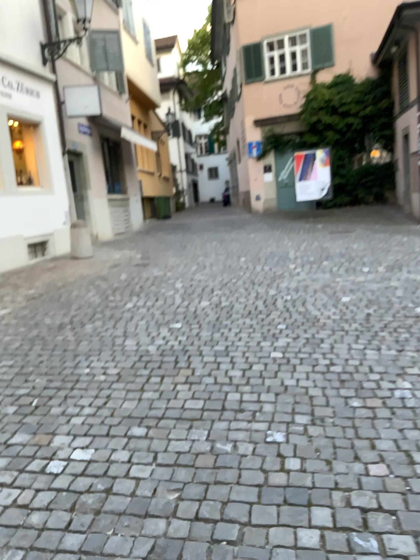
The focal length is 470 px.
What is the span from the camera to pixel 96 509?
1896mm

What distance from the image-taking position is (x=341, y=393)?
2766 mm

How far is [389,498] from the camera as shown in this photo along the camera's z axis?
6.17ft

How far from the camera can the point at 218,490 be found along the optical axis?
1968mm

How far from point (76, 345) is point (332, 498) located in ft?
7.96

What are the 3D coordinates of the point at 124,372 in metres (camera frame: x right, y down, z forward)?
(-0.57, 0.66, 3.19)

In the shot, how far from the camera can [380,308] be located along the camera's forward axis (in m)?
4.31

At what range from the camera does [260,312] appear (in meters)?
4.36

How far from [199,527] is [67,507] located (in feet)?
1.82

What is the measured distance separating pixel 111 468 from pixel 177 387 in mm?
836

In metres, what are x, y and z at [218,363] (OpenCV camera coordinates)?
(0.07, 0.62, 3.26)

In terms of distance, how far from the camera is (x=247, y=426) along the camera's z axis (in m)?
2.44

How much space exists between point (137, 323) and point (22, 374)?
118 centimetres

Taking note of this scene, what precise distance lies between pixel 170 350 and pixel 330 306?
67.8 inches

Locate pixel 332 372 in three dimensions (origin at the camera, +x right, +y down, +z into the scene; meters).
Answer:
(0.80, 0.64, 3.06)

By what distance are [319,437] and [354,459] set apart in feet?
0.72

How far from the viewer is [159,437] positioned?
93.8 inches

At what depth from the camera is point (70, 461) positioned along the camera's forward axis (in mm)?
2217
